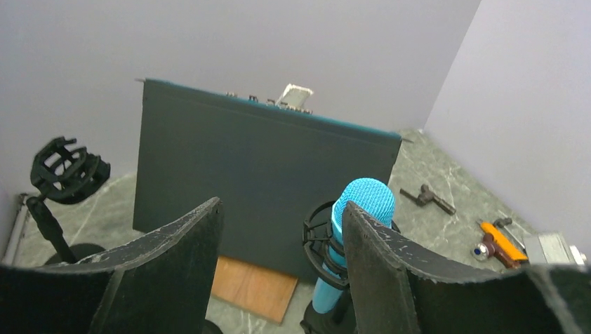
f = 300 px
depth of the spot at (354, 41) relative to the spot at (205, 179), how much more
23.0 cm
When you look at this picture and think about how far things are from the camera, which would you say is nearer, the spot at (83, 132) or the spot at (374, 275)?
the spot at (374, 275)
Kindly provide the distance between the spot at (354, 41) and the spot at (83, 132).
66.9 cm
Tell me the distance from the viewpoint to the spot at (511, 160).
82.3 cm
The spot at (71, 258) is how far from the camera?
50.9 cm
